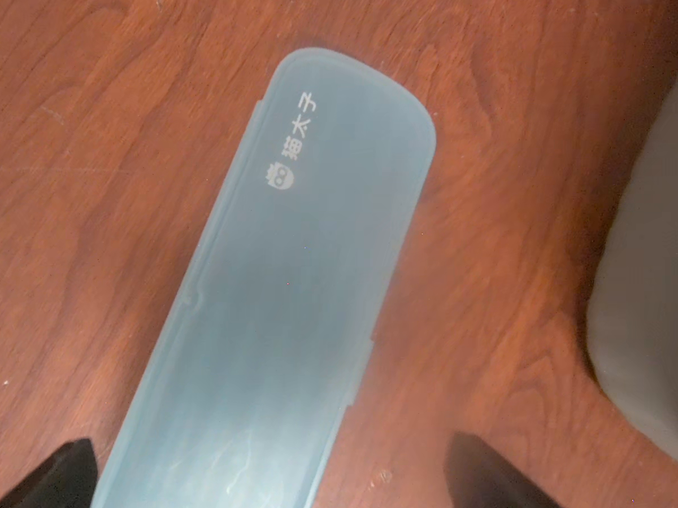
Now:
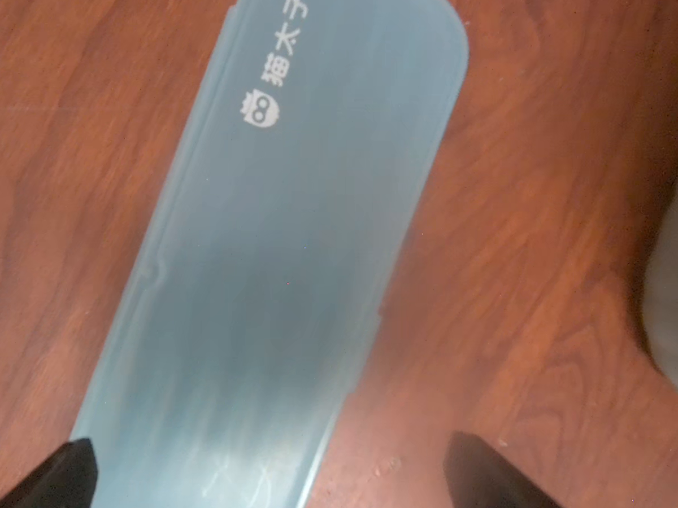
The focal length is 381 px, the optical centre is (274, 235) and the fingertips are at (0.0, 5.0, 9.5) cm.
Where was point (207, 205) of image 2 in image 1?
[236, 248]
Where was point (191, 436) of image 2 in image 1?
[215, 441]
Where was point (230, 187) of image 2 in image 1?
[255, 234]
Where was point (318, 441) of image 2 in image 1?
[322, 448]
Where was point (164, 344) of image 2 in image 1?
[196, 362]
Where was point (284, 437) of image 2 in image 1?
[293, 442]
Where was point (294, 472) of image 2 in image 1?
[302, 474]
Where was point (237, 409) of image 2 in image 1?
[255, 417]
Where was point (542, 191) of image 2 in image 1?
[500, 243]
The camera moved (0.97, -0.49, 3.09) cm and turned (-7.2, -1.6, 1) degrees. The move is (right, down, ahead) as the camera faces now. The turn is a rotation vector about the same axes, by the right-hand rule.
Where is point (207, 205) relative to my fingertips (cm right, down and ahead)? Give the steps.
Same point in image 1: (236, 248)
Lens distortion: small
With the camera's turn undone = (236, 248) rotated by (7.2, 1.6, -1) degrees = (246, 201)
Shift in x = 246 - 207 = 39 px
Pixels from centre = 246 - 274 = -28 px
Depth = (focal length * move right - pixels from centre * move ahead) / shift = (381 * 0.97 - (-28) * 3.09) / 39 = (369.57 - (-86.52)) / 39 = 456.09 / 39 = 11.7 cm
Right of the camera = (x - centre x) * depth / focal length = (207 - 274) * 11.7 / 381 = -2.1 cm
Down from the camera = (y - centre y) * depth / focal length = (205 - 235) * 11.7 / 381 = -0.9 cm
From the fingertips = (right, down, depth) - fingertips = (-2.1, -0.9, 11.7) - (0.0, 5.0, 9.5) = (-2.1, -5.9, 2.2) cm
Between the fingers? no
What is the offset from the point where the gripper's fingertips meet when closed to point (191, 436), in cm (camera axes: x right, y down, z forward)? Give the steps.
Same point in image 1: (215, 441)
Lens distortion: small
With the camera's turn undone = (215, 441) rotated by (7.2, 1.6, -1) degrees = (232, 383)
Shift in y = 383 - 436 = -53 px
Pixels from centre = 383 - 235 = 148 px
Depth = (focal length * move down - pixels from centre * move ahead) / shift = (381 * (-0.49) - 148 * 3.09) / (-53) = (-186.69 - 457.32) / (-53) = -644.01 / (-53) = 12.2 cm
Right of the camera: about -2.7 cm
Down from the camera: about 6.0 cm
From the fingertips = (right, down, depth) - fingertips = (-2.7, 6.0, 12.2) - (0.0, 5.0, 9.5) = (-2.7, 1.0, 2.7) cm
Between the fingers? no
